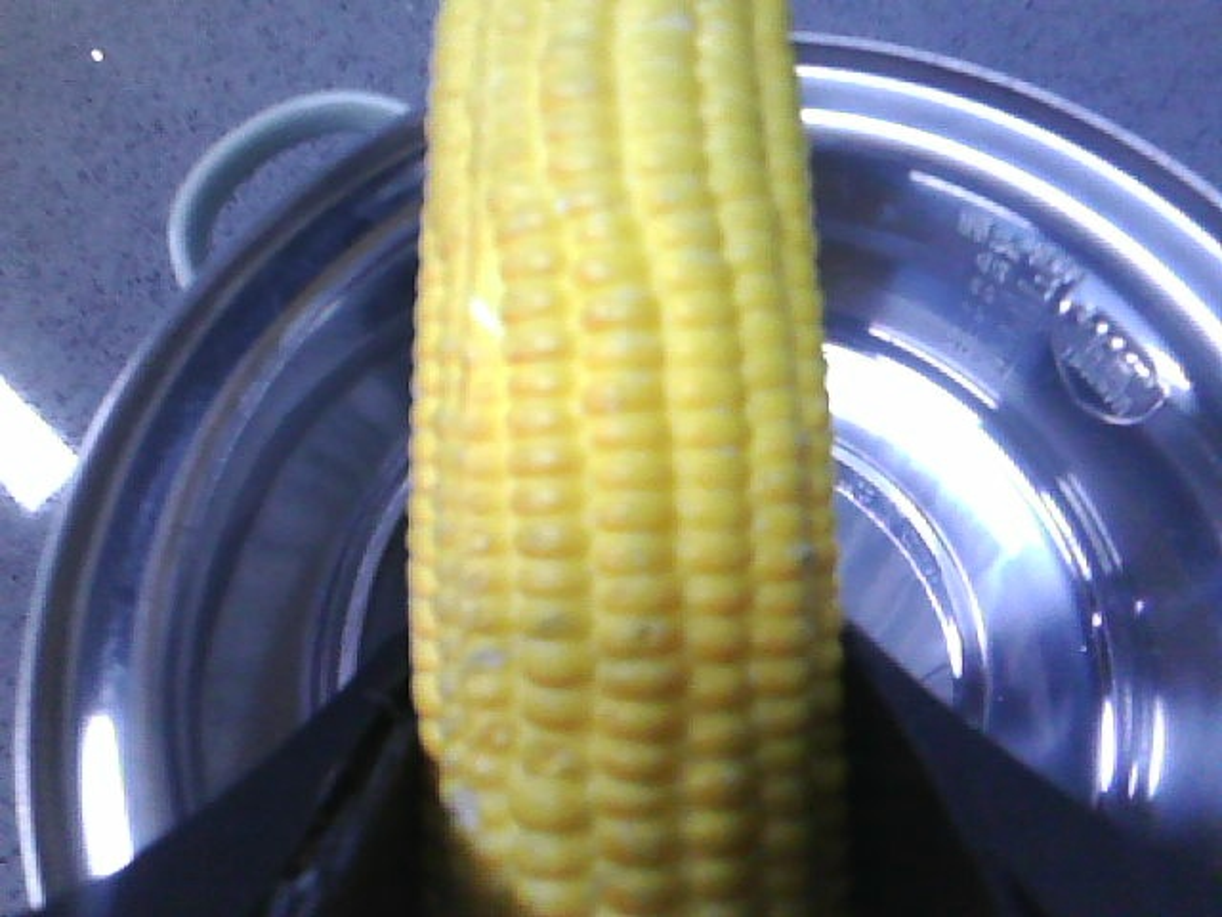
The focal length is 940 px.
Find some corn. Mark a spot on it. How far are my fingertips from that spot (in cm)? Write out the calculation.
Where the fingertips would meet: at (629, 694), depth: about 11.7 cm
Corn: at (625, 650), depth: about 7.8 cm
Ahead = object depth - fingertip depth = 7.8 - 11.7 = -3.9 cm
Right of the fingertips: about -0.1 cm
Down from the fingertips: about -1.4 cm
Straight-line distance = sqrt(ahead^2 + right^2 + down^2) = sqrt((-3.9)^2 + (-0.1)^2 + (-1.4)^2) = 4.1 cm
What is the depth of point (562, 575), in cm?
7.8
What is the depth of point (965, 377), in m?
0.233
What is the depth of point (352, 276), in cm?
20.3
